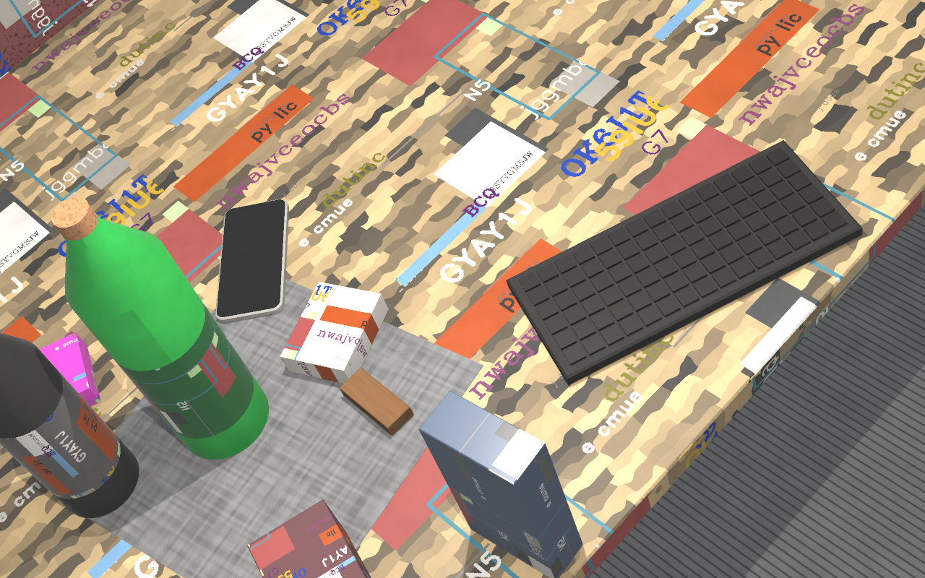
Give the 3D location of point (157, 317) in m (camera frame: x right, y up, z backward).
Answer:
(-0.244, -0.023, -1.025)

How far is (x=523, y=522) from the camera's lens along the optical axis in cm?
96.3

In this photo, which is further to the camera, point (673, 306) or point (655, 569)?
point (655, 569)

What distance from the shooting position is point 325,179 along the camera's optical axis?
136.7cm

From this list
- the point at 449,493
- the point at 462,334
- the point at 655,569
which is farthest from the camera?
the point at 655,569

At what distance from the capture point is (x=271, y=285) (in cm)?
128.5

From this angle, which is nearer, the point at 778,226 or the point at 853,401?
the point at 778,226

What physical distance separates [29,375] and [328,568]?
0.948 feet

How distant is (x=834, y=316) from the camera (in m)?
1.940

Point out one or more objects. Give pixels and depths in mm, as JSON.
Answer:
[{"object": "keyboard", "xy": [681, 260], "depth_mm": 1175}]

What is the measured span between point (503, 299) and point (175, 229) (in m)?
0.387

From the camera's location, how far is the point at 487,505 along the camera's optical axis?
99.1cm

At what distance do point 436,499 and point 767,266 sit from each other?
361 millimetres

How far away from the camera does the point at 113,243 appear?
3.246 ft

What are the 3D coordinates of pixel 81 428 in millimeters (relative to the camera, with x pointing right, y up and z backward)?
(-328, -120, -1105)

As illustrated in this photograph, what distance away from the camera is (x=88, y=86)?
5.094 feet

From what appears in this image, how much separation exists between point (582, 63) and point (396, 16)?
24.8 cm

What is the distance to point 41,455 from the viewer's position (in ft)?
3.572
